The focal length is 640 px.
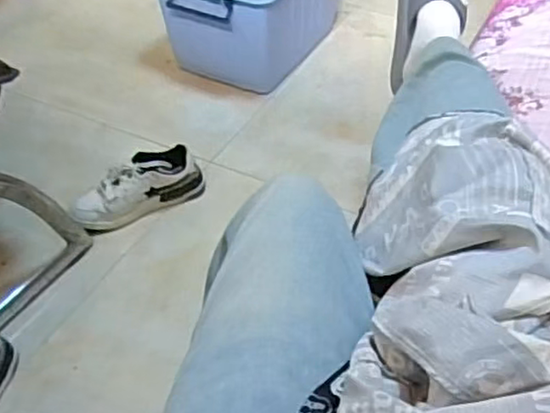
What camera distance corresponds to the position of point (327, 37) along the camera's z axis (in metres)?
1.76

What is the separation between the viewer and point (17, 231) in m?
1.31

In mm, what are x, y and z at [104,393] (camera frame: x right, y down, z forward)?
(-288, 320, 1124)

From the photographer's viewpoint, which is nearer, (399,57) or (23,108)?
(399,57)

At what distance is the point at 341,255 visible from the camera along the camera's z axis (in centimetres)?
58.5

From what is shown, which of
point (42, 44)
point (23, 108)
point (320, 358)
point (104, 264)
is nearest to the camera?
point (320, 358)

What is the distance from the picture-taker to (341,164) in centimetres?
145.4

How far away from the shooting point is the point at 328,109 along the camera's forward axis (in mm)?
1572

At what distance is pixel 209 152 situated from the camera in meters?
1.48

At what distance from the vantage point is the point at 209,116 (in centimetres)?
156.9

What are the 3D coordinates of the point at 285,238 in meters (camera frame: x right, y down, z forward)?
(0.010, 0.028, 0.572)

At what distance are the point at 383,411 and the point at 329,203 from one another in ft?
0.94

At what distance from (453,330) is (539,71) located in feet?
2.00

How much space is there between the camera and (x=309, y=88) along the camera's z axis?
1.62 metres

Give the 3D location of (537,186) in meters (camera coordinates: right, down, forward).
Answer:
(0.232, -0.018, 0.551)

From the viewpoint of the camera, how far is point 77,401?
1.11 meters

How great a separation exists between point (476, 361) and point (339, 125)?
1.16 meters

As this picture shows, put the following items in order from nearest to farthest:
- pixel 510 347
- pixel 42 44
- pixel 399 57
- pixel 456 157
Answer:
pixel 510 347, pixel 456 157, pixel 399 57, pixel 42 44

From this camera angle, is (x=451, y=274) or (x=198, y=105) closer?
(x=451, y=274)

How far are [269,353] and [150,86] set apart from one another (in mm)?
1304

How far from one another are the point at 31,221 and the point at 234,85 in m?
0.57

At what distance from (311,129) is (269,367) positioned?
114.0cm
